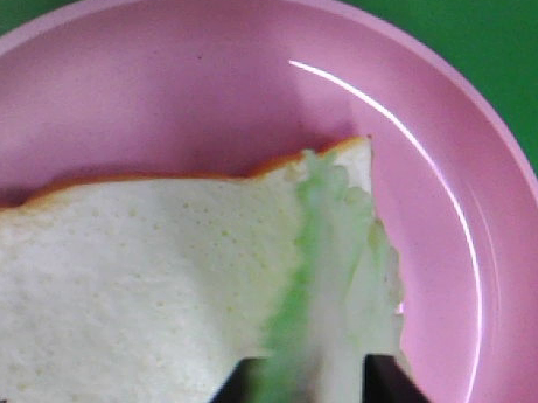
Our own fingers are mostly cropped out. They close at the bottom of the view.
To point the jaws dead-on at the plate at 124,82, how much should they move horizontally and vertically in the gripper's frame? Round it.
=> left: 5 cm, up: 6 cm
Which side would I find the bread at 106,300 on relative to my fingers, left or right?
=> left
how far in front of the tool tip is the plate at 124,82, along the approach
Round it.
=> 6 cm
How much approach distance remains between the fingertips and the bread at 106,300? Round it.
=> 4 cm
